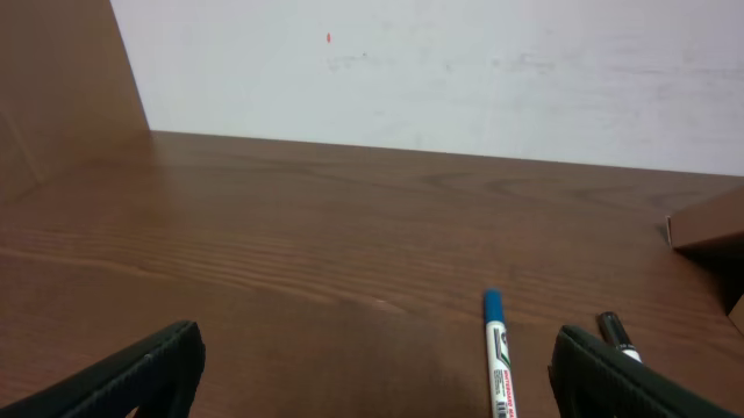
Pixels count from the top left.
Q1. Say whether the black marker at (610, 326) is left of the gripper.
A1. nope

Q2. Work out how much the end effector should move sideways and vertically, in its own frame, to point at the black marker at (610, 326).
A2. Move the gripper 189 mm to the right and 143 mm down.

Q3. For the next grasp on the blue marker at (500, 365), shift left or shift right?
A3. Right!

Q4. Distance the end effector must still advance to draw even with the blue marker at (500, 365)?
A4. I'd say 117 mm.

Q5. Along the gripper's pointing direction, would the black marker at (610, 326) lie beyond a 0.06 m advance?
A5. yep

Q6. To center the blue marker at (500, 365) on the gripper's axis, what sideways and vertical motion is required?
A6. The sideways and vertical offset from the gripper's axis to the blue marker at (500, 365) is 88 mm to the right and 141 mm down.

